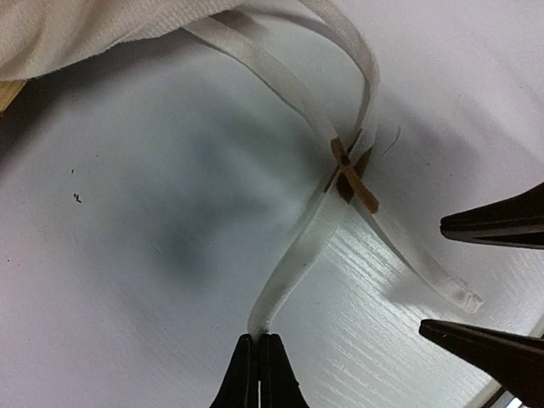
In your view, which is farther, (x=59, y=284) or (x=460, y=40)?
(x=59, y=284)

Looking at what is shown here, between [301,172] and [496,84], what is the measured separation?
0.120m

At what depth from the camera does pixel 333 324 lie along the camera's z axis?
11.8 centimetres

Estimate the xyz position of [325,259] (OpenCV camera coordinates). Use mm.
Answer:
(27, 26, 120)

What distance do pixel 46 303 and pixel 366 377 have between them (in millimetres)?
190

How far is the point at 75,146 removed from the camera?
5.50 inches

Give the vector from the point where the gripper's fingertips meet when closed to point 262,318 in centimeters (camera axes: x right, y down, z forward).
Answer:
(0.0, 0.0, 2.9)

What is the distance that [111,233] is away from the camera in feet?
0.439

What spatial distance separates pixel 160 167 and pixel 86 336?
0.110 metres

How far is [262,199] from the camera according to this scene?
0.124 meters

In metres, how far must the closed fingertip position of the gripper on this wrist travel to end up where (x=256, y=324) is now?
0.030

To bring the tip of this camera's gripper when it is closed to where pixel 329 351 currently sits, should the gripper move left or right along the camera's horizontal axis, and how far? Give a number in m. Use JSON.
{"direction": "right", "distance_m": 0.030}

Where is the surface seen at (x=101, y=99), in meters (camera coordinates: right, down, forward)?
(-0.091, -0.056, 0.139)

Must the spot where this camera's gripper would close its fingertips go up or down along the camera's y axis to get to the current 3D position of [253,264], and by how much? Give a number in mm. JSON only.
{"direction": "up", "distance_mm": 24}

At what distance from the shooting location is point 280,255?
0.122m

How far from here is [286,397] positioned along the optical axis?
2.29 inches

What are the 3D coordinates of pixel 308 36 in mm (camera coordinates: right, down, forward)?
(22, -79, 125)

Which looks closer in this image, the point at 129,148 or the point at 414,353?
the point at 414,353

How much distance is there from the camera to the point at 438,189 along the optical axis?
0.374ft

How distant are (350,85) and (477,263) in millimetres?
104

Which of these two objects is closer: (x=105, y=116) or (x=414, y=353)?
(x=414, y=353)

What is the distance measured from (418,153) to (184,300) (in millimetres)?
127

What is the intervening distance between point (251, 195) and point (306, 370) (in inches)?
3.38

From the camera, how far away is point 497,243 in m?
0.088

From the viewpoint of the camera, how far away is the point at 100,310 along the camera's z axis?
0.437 feet
